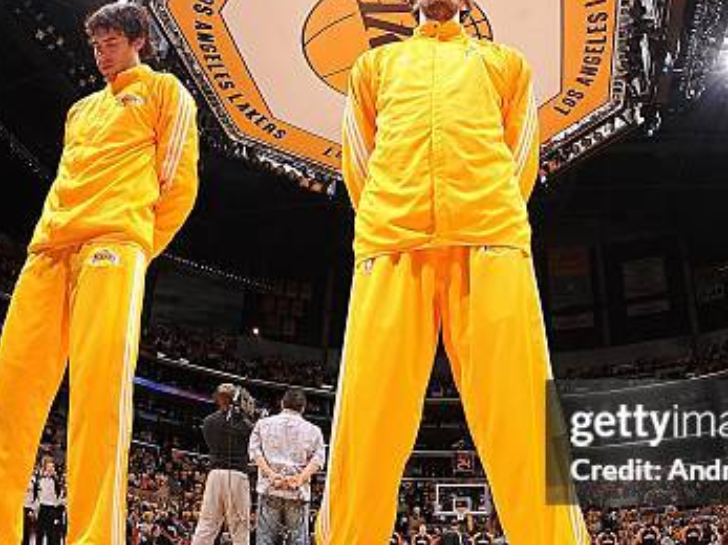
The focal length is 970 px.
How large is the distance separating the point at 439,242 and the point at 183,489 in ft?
59.3

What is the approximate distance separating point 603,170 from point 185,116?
16204 millimetres

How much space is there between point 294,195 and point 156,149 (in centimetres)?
1645

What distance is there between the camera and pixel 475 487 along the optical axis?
21.6 metres

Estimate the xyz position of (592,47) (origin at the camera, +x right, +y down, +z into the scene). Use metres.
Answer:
(2.38, -2.35, 10.07)

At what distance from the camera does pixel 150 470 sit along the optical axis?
1956 centimetres

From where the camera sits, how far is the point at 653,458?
20897mm

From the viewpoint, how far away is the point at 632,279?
73.3 feet

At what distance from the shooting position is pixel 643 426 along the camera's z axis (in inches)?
768

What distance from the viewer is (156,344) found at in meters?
21.2

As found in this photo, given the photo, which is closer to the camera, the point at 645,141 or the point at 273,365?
the point at 645,141

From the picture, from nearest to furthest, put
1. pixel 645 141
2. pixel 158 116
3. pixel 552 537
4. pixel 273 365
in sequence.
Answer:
pixel 552 537, pixel 158 116, pixel 645 141, pixel 273 365

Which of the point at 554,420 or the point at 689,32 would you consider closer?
the point at 554,420

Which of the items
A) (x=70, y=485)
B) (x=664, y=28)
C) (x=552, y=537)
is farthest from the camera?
(x=664, y=28)

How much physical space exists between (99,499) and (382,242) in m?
1.26

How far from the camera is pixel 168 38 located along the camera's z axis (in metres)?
10.1

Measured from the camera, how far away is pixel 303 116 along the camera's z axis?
11.5 meters

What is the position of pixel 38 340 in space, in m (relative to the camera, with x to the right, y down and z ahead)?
(-1.06, 0.22, 3.25)

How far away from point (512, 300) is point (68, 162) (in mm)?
1796

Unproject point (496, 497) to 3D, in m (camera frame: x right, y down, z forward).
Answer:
(0.31, 0.53, 2.25)

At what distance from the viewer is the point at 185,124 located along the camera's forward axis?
11.9 ft

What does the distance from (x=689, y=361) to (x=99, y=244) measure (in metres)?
20.1

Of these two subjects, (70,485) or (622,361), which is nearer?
(70,485)
